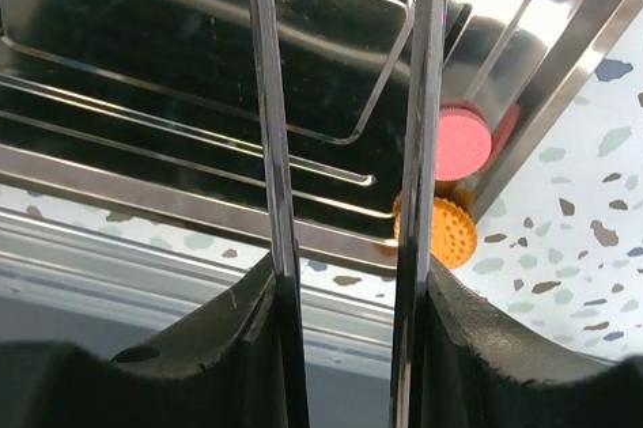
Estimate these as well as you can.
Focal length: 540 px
Measured only along the gripper's pointing direction, how far away from the fingertips is the orange round cookie at (453, 230), in inches? Answer: 3.8
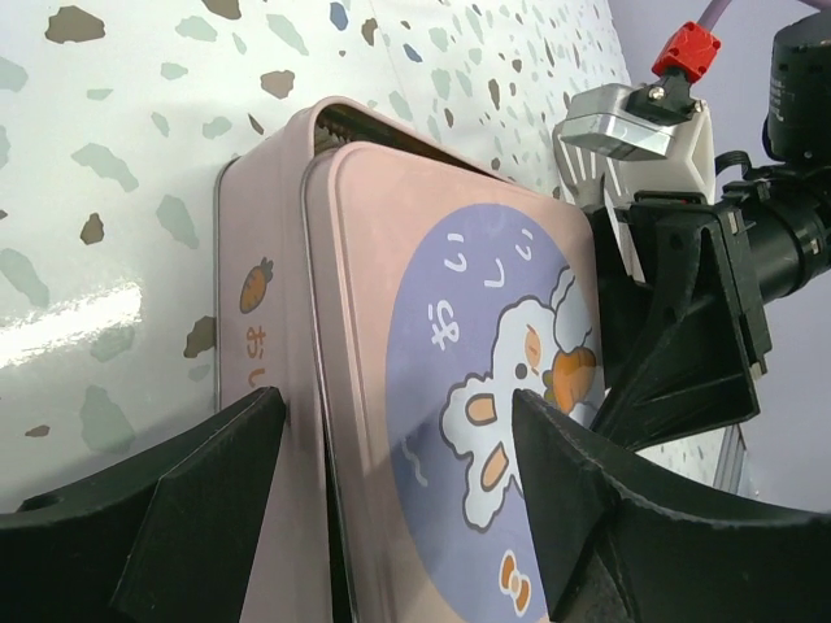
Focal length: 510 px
Measured only along the gripper's pointing direction, how far away from the fingertips is the pink tin box at (403, 286), in inches? Answer: 1.1
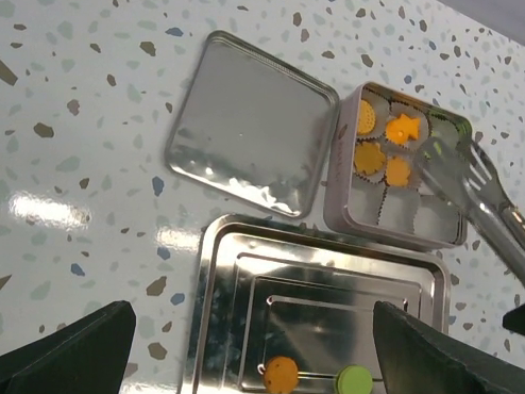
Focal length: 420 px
Measured only along the gripper's pointing direction, how far away from the fingertips is the orange flower cookie at (281, 376), in inches? Answer: 4.6
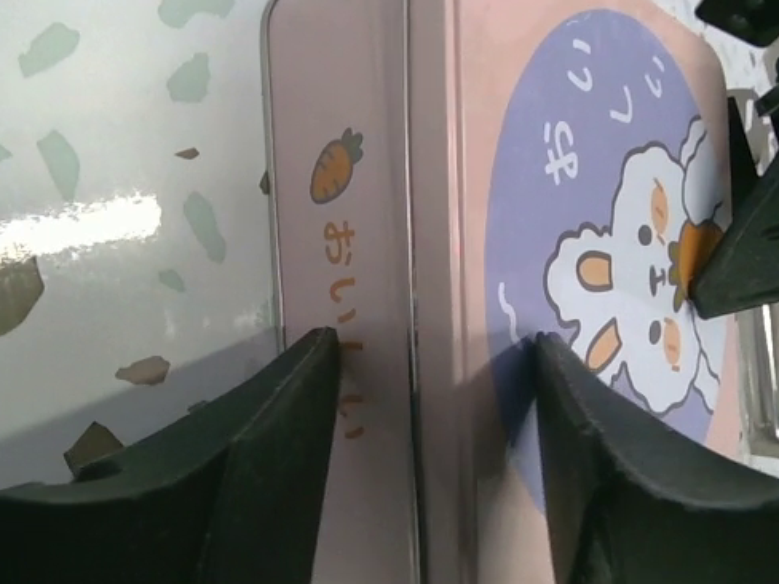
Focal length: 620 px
Measured only along the gripper's pointing direction, how far away from the fingertips is the pink tin box at (498, 131), in inches? Answer: 1.1
